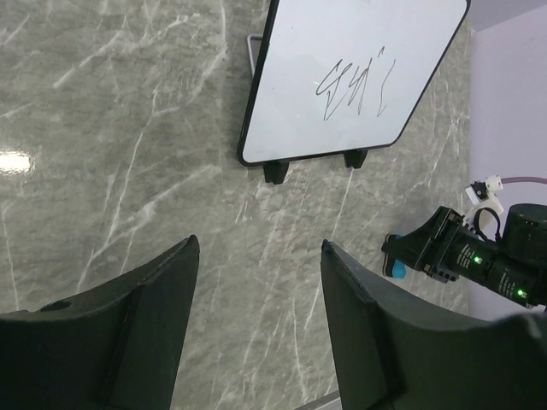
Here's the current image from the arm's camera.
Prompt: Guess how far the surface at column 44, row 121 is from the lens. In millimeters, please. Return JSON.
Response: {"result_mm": 276}

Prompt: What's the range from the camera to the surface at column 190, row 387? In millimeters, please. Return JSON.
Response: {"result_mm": 353}

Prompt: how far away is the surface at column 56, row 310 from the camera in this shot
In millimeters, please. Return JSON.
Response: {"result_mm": 70}

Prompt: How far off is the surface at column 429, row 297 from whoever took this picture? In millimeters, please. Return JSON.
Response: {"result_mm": 648}

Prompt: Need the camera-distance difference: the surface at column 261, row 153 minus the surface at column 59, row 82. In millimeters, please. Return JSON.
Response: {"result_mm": 86}

